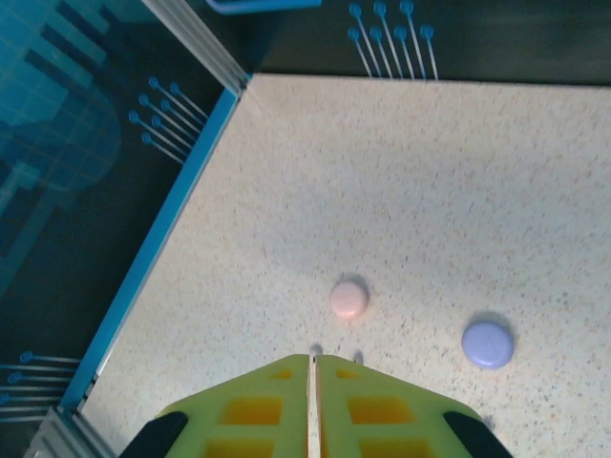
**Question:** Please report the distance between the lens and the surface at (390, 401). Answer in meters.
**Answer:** 0.070

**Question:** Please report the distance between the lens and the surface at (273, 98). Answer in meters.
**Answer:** 0.702

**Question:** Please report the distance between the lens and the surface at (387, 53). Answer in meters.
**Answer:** 0.549

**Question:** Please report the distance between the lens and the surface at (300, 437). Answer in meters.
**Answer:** 0.057

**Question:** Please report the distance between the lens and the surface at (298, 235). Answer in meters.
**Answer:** 0.563

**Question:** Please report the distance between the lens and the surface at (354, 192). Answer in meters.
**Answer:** 0.544

